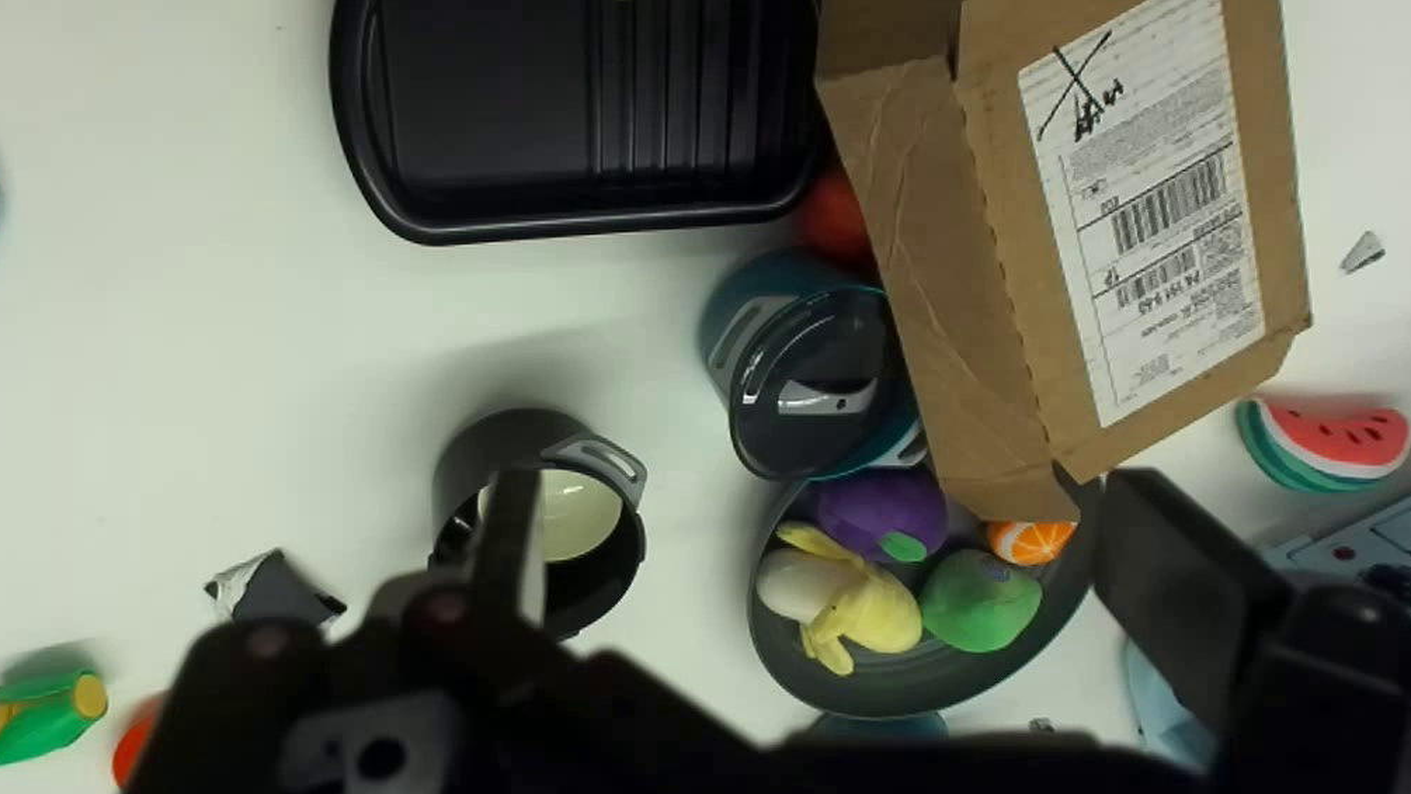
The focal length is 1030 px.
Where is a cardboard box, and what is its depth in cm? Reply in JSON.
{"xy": [1005, 214], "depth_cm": 46.0}
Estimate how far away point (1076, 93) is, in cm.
44.1
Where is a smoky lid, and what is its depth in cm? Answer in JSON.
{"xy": [816, 350], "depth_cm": 50.8}
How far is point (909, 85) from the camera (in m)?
0.437
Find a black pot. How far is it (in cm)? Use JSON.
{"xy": [597, 582], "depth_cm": 59.3}
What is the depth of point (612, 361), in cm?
59.7
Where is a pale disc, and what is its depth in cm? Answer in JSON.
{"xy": [577, 513], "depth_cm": 60.8}
